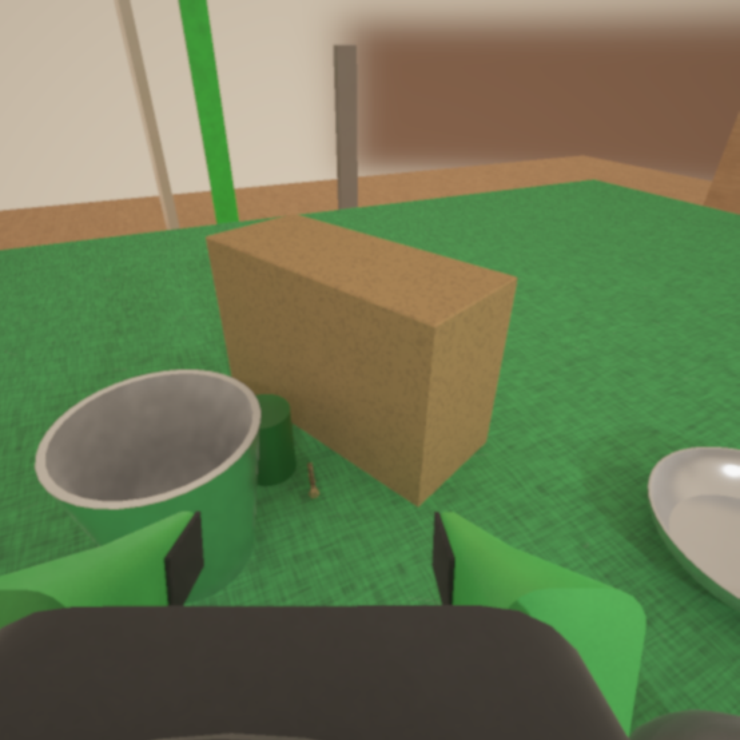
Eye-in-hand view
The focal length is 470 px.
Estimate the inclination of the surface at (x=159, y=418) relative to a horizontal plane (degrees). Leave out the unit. 81
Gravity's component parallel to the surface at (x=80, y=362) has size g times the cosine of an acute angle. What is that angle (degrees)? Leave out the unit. 90
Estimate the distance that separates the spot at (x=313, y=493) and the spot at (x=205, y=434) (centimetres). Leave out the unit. 6
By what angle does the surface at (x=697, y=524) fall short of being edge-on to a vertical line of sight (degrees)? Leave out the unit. 90
